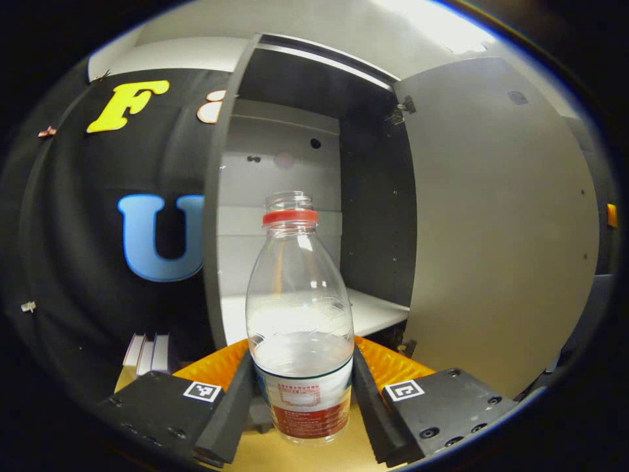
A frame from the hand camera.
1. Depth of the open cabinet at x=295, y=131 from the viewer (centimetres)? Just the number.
55.5
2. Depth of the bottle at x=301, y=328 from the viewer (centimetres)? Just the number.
8.8
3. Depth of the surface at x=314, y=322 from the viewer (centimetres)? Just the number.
9.0
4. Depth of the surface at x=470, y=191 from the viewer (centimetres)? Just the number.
27.2
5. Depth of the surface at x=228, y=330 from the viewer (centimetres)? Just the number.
28.6
